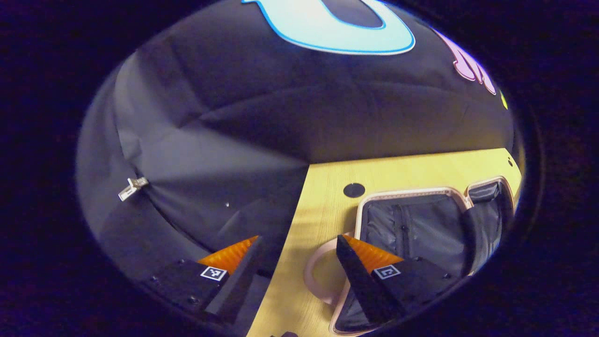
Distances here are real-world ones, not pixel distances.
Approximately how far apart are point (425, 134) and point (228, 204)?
623 millimetres

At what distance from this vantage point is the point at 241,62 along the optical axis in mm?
199

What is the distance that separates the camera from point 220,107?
0.288 metres

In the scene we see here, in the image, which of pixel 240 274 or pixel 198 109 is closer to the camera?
pixel 240 274

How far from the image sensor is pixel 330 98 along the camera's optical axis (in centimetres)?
26.6

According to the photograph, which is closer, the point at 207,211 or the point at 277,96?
the point at 277,96

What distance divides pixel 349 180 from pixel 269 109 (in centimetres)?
29.9

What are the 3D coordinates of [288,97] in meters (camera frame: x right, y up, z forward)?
(-0.021, 0.172, 0.272)

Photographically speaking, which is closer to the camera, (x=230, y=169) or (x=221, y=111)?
(x=221, y=111)

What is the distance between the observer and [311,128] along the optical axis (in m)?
0.344

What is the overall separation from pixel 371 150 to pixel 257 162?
1.092 ft

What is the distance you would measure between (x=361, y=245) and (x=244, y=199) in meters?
0.403

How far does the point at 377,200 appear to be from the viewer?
0.258m

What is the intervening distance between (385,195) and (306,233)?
0.197 meters

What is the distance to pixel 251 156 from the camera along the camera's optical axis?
0.402 metres

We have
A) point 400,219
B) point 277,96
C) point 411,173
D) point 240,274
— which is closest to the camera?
point 240,274

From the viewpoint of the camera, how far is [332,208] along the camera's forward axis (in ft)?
1.174

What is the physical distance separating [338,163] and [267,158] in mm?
223

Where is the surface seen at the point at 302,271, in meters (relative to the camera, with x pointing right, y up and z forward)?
(0.006, -0.230, 0.240)

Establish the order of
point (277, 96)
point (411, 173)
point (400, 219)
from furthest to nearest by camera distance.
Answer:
point (411, 173) > point (277, 96) > point (400, 219)

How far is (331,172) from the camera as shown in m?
0.453

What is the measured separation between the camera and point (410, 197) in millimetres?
232

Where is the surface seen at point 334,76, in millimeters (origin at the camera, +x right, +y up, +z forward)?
(66, 201, 220)
